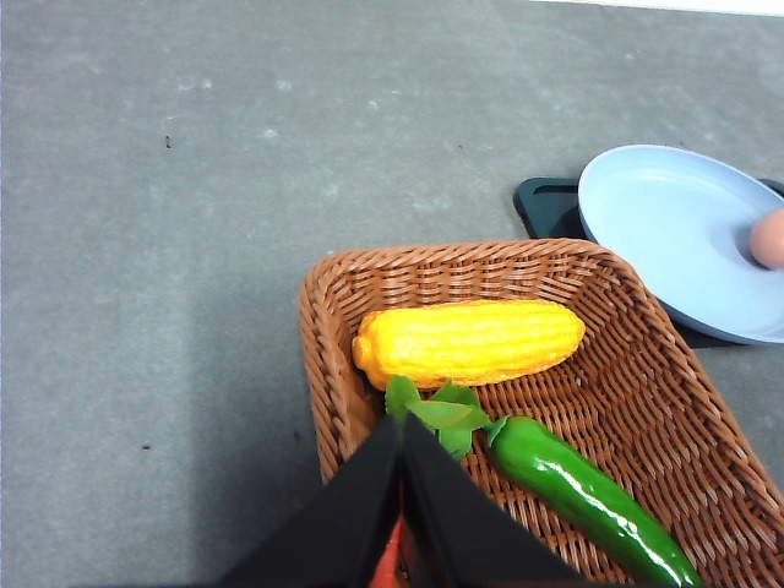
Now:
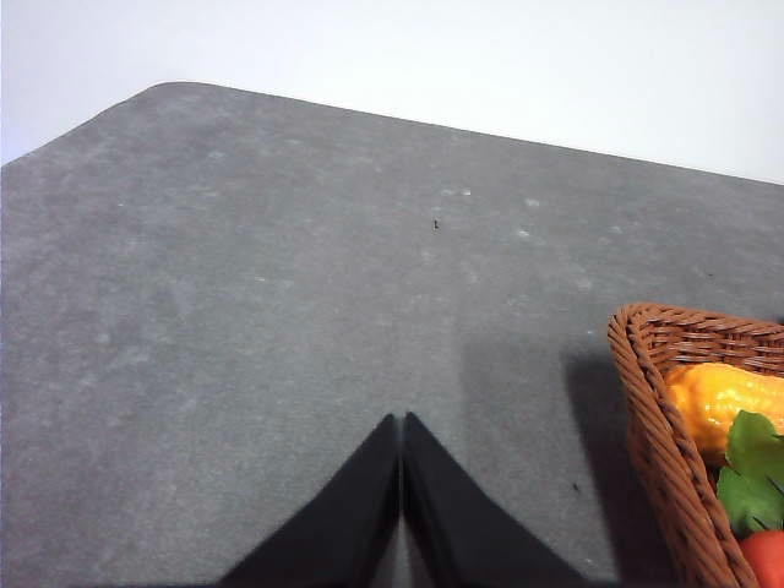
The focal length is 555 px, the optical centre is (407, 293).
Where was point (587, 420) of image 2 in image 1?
hidden
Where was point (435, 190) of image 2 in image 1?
[167, 88]
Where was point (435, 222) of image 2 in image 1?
[167, 139]
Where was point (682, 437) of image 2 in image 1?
[338, 417]
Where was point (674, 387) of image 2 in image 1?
[361, 339]
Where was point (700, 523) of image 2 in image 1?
hidden
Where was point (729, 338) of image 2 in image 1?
[423, 268]
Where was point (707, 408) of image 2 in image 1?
[383, 358]
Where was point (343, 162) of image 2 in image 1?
[48, 67]
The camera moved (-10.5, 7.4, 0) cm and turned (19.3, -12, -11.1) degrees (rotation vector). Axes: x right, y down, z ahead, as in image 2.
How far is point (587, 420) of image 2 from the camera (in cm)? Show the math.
In image 1: hidden, so can't triangulate
Depth ≈ 31.2 cm
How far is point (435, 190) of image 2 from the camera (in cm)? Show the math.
In image 1: (167, 88)
Lens distortion: small
Corrected for the turn = (167, 88) rotated by (-19.3, 12, 11.1) degrees = (328, 263)
Shift in x = 328 - 435 = -107 px
Pixels from centre = 328 - 407 = -79 px
Depth = (focal length * move right - pixels from centre * move ahead) / shift = (555 * (-10.5) - (-79) * 0) / (-107) = (-5827.5 - 0) / (-107) = -5827.5 / (-107) = 54.5 cm
